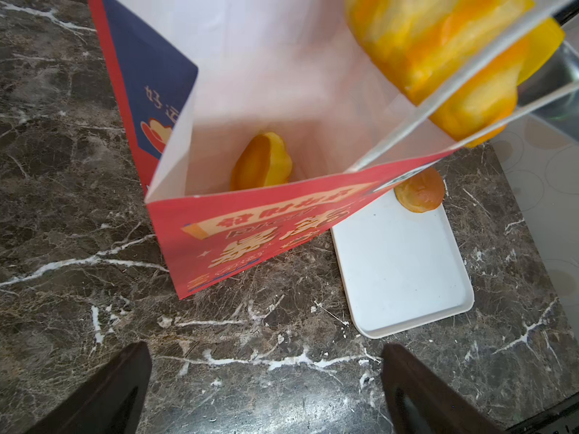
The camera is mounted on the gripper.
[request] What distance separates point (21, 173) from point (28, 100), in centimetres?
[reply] Approximately 10.2 cm.
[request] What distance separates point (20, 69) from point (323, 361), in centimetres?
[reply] Approximately 56.2 cm.
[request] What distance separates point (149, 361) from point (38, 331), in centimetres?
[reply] Approximately 25.9 cm.
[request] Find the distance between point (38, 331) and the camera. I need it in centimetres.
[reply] Approximately 22.9 cm.
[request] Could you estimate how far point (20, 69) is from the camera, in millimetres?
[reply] Approximately 292 mm.
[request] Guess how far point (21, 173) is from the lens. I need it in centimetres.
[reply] Approximately 26.1 cm.
